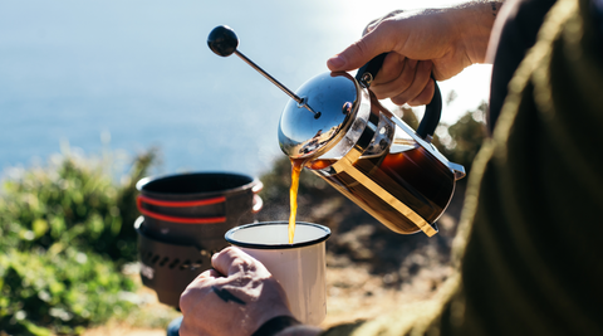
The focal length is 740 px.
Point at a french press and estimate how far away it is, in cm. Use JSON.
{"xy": [363, 145], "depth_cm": 59.9}
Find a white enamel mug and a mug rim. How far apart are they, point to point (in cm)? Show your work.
White enamel mug: pixel (290, 262), depth ≈ 55.5 cm
Mug rim: pixel (277, 246), depth ≈ 55.1 cm
Offset across the image ≈ 1.6 cm
Depth offset = 55.5 - 55.1 = 0.4 cm
Straight-line distance = √(offset across the image² + depth offset²) = √(1.6² + 0.4²) = 1.6 cm
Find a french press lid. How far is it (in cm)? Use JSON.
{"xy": [325, 117], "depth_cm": 58.8}
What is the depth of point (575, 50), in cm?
36.2
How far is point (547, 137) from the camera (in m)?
0.365
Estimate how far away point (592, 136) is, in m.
0.358
